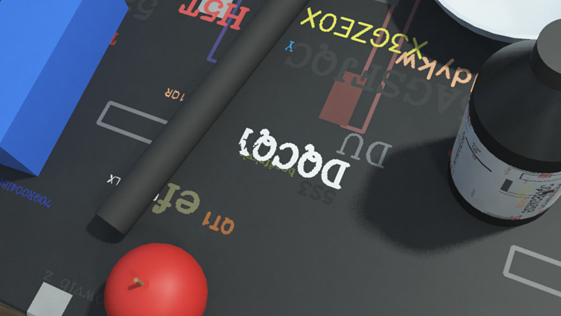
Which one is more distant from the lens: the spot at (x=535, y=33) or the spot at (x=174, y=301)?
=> The spot at (x=535, y=33).
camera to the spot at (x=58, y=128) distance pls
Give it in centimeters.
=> Approximately 45.1cm.
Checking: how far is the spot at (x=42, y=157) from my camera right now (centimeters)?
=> Approximately 44.2cm.
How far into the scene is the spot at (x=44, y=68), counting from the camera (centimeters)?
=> Approximately 41.7cm.
